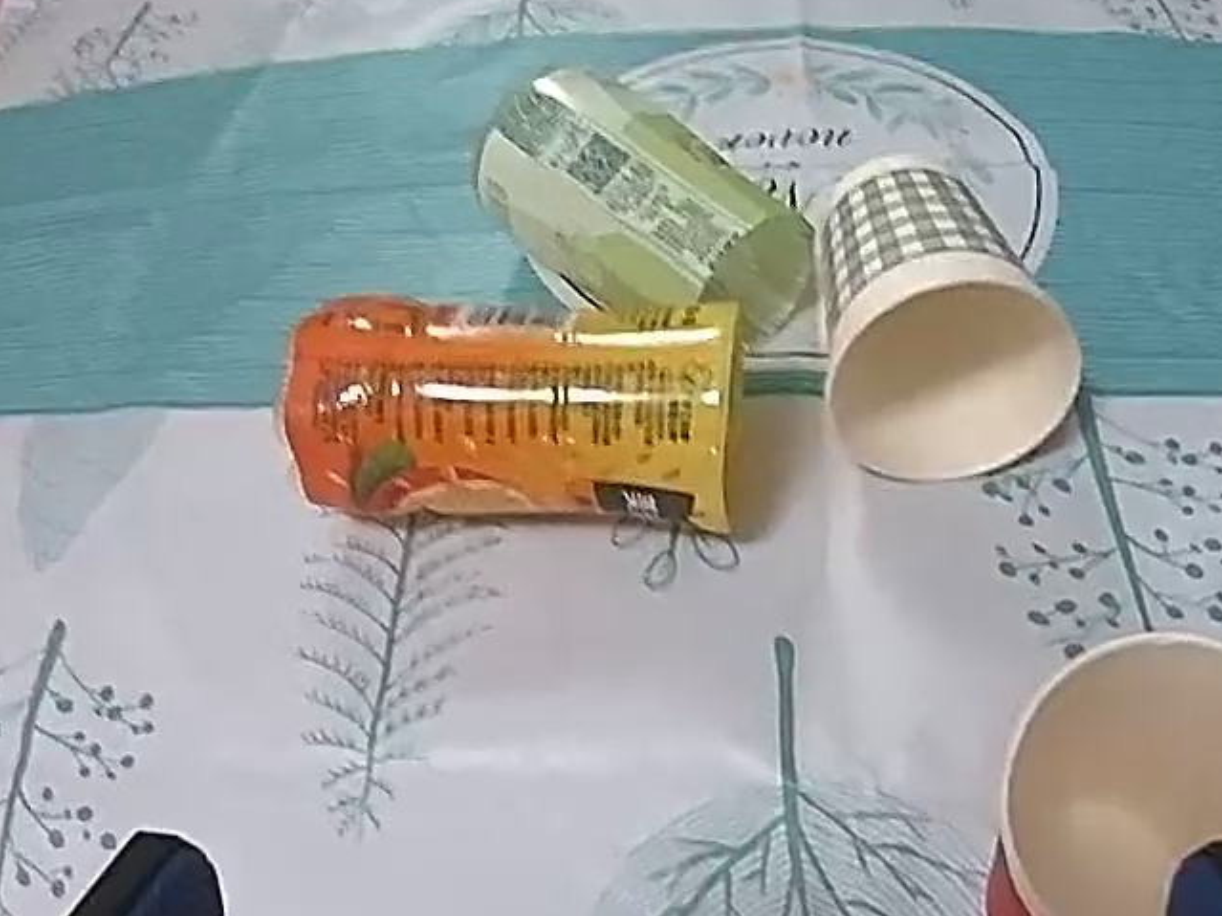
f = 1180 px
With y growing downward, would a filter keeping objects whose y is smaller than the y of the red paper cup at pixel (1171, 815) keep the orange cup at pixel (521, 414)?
yes
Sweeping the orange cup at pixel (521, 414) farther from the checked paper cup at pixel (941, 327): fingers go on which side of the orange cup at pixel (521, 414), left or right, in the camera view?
right
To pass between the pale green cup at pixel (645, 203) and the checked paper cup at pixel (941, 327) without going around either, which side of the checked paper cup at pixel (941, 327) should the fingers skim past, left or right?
left
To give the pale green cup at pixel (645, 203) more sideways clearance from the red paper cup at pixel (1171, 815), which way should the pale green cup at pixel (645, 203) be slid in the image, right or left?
left
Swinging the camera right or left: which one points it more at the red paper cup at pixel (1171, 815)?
right
